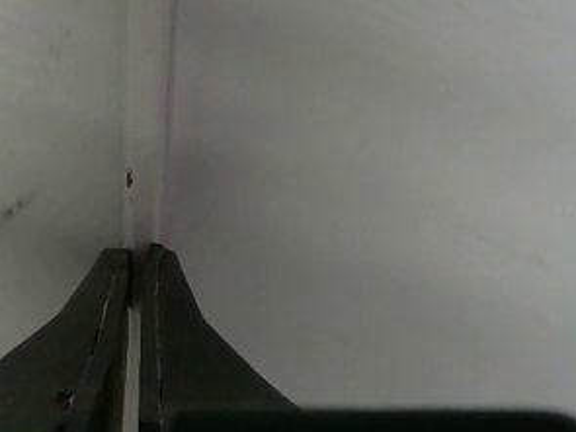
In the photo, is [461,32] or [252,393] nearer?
[252,393]

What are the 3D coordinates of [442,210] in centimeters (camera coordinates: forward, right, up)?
(16.3, 3.1, 0.1)

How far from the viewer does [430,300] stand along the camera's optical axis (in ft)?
0.564

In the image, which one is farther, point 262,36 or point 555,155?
point 555,155

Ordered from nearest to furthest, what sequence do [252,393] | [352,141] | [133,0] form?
[252,393] → [133,0] → [352,141]

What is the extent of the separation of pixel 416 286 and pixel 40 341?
96 millimetres

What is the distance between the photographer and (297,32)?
14.0 cm

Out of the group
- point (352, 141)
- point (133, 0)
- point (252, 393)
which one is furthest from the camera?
point (352, 141)

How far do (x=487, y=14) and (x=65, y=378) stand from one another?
0.105 m

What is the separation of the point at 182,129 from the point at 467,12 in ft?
0.188

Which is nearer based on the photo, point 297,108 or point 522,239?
point 297,108

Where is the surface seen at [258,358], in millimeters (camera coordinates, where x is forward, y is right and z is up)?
(169, -7, -31)

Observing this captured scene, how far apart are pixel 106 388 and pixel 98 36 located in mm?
74

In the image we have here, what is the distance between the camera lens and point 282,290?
6.40 inches

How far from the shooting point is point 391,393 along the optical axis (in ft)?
0.594

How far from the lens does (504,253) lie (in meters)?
0.171

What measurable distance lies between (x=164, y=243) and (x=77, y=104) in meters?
0.033

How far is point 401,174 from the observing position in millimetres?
158

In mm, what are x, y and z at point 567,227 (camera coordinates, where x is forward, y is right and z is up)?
(172, 58, -2)

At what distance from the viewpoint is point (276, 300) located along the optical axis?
0.535 ft

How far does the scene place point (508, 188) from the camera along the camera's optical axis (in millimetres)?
165

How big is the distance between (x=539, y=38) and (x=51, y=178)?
0.317 ft

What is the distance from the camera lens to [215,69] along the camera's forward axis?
13.9 centimetres
